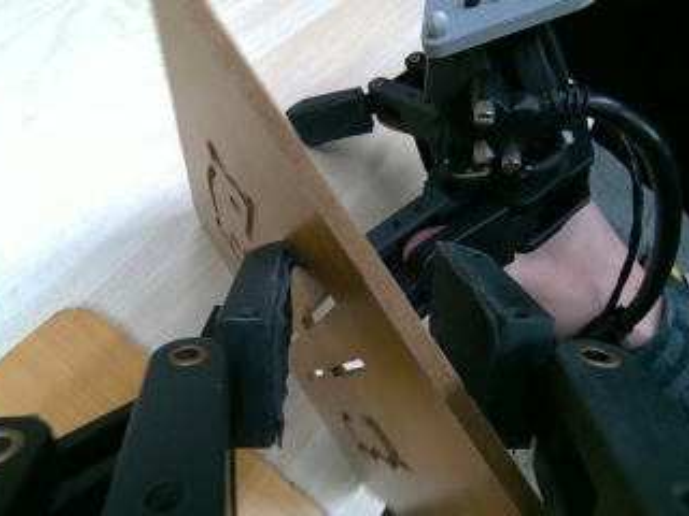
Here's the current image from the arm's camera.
The camera is separated from point (x=569, y=368) by 6.9 cm.
The range from the camera to point (x=82, y=241) is 19.4 cm.
Checking point (x=582, y=261) against point (x=121, y=147), the one with less depth is point (x=582, y=261).
The distance from the camera to point (x=153, y=330) is 19.1 cm.
The estimated distance from point (x=569, y=368) to point (x=614, y=276) is 14.3 cm.
Judging by eye, point (x=614, y=276) is 19.0 cm from the camera.
